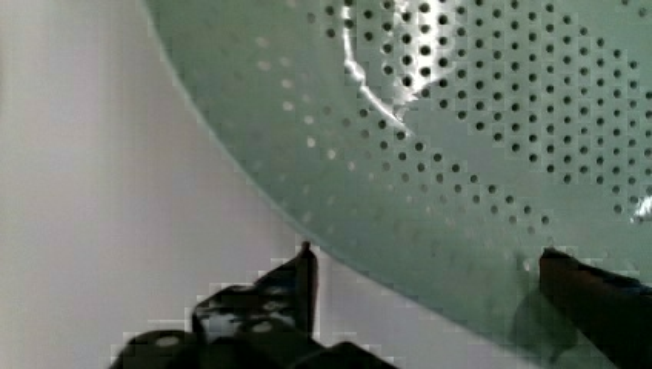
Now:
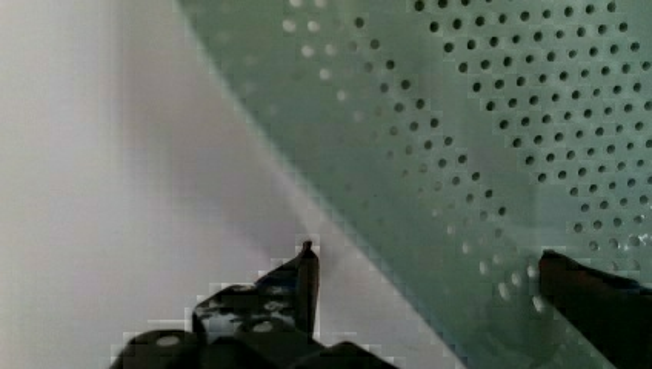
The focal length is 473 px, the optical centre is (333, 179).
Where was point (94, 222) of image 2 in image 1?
out of view
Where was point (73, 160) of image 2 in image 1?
out of view
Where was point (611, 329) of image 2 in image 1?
on the gripper
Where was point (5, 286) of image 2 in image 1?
out of view
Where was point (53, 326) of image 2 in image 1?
out of view
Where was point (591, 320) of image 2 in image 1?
on the gripper
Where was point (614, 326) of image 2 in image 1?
on the gripper
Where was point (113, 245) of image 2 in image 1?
out of view
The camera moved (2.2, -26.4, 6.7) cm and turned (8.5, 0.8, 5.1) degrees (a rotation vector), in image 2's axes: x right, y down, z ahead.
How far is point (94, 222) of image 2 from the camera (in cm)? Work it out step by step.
Same point in image 1: out of view, so can't triangulate
Depth ≈ 15.4 cm
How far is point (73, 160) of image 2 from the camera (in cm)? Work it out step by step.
Same point in image 1: out of view, so can't triangulate
Depth ≈ 15.2 cm
